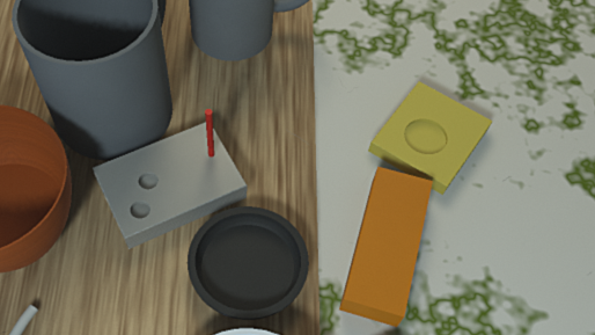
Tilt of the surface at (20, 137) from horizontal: 76°
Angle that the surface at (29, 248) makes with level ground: 81°
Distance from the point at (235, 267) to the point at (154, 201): 7cm
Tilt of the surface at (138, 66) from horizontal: 90°
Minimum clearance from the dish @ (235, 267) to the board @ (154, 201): 1cm
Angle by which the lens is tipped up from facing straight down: 33°
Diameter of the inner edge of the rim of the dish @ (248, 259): 7cm
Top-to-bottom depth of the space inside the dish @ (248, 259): 1cm
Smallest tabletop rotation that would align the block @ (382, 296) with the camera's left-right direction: 75°
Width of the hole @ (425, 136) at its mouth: 3cm
